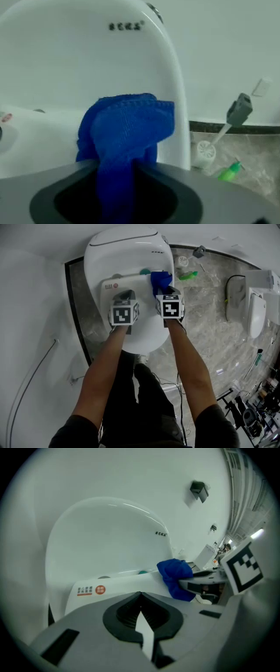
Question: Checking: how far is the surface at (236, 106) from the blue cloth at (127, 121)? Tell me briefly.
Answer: ~441 millimeters

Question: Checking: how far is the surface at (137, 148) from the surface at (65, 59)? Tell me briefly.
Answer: ~169 millimeters

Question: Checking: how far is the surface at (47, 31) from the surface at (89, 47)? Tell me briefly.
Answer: ~74 millimeters

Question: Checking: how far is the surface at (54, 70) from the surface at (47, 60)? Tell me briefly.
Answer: ~21 millimeters

